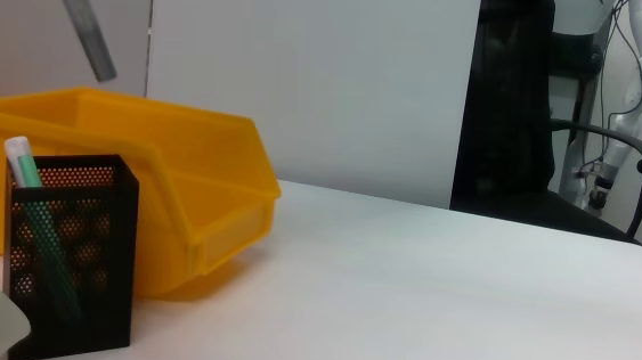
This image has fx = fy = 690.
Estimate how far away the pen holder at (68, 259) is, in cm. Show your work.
Physical size ≈ 12.9 cm
Edge pixels: (71, 155), (71, 354)
Size in the image = 354 − 155 = 199 px
Distance = focal length × physical size / size in the image = 690 × 12.9 / 199 = 44.7 cm
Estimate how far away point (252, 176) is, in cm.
60.4
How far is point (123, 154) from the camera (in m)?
0.49
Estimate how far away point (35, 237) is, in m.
0.41
